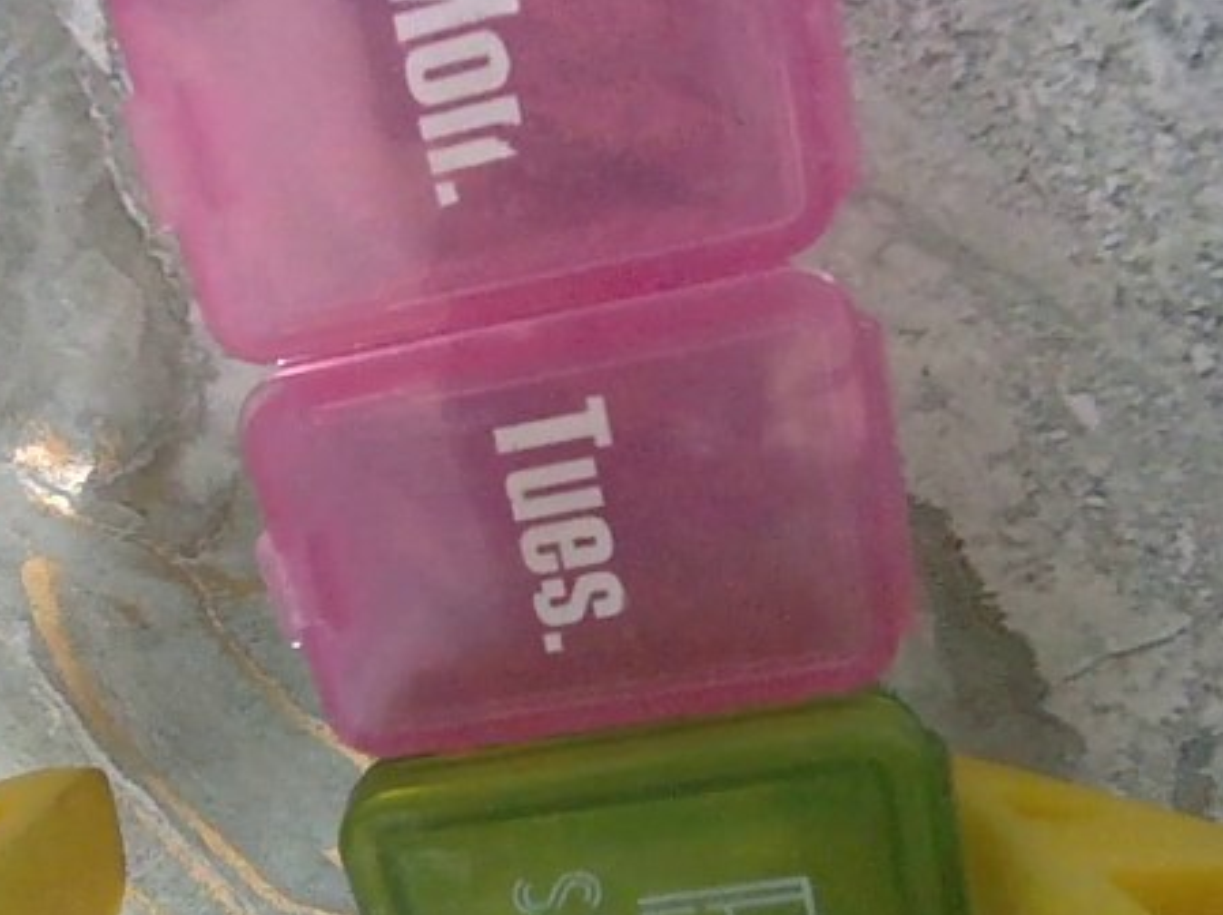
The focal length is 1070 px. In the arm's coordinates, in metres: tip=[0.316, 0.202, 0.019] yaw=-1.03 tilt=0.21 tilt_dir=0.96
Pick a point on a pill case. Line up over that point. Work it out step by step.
Pill case: at (731, 886)
Spot straight below the gripper: (500, 812)
Error right in the image: about 0.017 m
Error up in the image: about 0.009 m (measured parallel to the ground, though from here the point appears below the landing spot)
Image right, in the arm's axes = (cos(yaw), sin(yaw)) = (cos(-1.03), sin(-1.03)) = (0.515, -0.857)
Image up, in the arm's axes = (-sin(yaw), cos(yaw)) = (0.857, 0.515)
Move = error right * image right + error up * image up = 0.017 * (0.515, -0.857) + 0.009 * (0.857, 0.515) = (0.016, -0.010) m
New position = tip + move = (0.316, 0.202) + (0.016, -0.010) = (0.332, 0.192) m
Length of the move = sqrt(0.016^2 + (-0.010)^2) = 0.019 m
Lined up before moving (within 0.02 m)? 0.019 < 0.02, so yes
